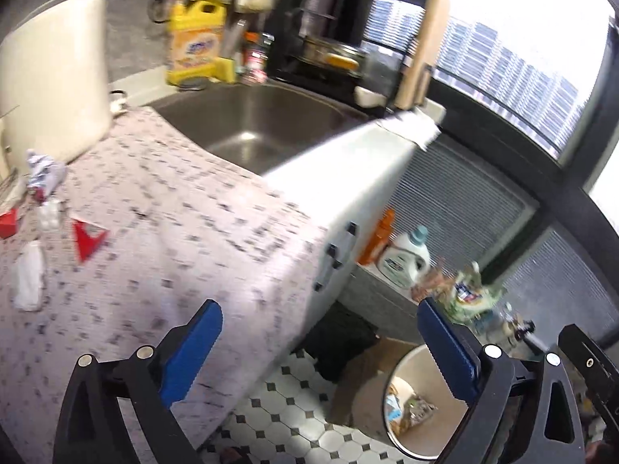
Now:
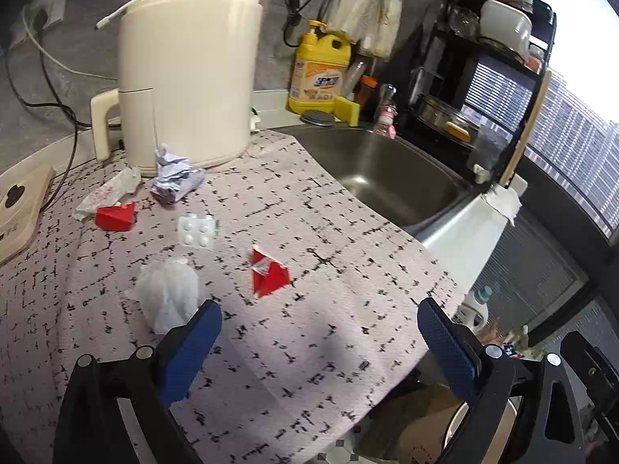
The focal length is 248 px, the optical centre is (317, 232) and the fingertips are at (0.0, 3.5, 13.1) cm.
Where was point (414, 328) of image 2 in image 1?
[226, 277]
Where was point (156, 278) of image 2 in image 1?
[17, 263]
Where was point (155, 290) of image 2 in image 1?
[16, 273]
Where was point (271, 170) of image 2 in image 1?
[123, 144]
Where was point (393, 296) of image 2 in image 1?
[205, 241]
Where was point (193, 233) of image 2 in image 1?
[47, 219]
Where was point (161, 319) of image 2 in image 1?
[18, 296]
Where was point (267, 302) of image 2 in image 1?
[89, 266]
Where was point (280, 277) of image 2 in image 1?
[101, 241]
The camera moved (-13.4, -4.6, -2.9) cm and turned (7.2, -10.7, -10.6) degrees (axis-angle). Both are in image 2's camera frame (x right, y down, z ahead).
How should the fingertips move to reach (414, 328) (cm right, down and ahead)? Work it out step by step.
In image 1: (226, 277)
Lens distortion: too large to triangulate
Depth ~ 21.4 cm
Right of the camera ~ 9.4 cm
Down from the camera ~ 9.4 cm
Offset = (right, down, depth) - fingertips = (9.4, 9.4, 21.4) - (0.0, 3.5, 13.1) = (9.4, 5.9, 8.3) cm
Between the fingers? no
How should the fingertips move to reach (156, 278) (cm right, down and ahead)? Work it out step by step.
In image 1: (17, 263)
Lens distortion: too large to triangulate
Depth ~ 17.4 cm
Right of the camera ~ -13.7 cm
Down from the camera ~ 3.9 cm
Offset = (right, down, depth) - fingertips = (-13.7, 3.9, 17.4) - (0.0, 3.5, 13.1) = (-13.7, 0.4, 4.3) cm
Between the fingers? no
